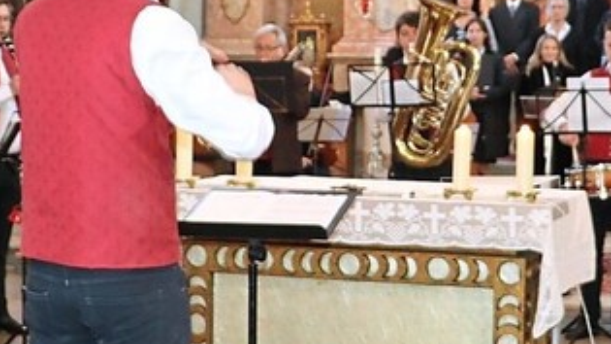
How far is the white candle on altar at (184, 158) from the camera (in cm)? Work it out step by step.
Opposite edges: (184, 130), (184, 181)
Actual span: about 21.6 cm
Span in pixels = 181 - 130 = 51 px
Focal length: about 1620 px
Depth = focal length * actual span / span in pixels = 1620 * 21.6 / 51 = 686.1 cm
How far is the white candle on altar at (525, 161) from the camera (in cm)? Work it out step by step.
Opposite edges: (525, 124), (525, 197)
Actual span: about 29.8 cm
Span in pixels = 197 - 124 = 73 px
Depth = focal length * actual span / span in pixels = 1620 * 29.8 / 73 = 661.3 cm
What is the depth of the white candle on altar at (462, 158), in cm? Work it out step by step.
Opposite edges: (464, 124), (460, 193)
Actual span: about 28.2 cm
Span in pixels = sqrt((464 - 460)^2 + (193 - 124)^2) = 69 px
Depth = focal length * actual span / span in pixels = 1620 * 28.2 / 69 = 662.1 cm
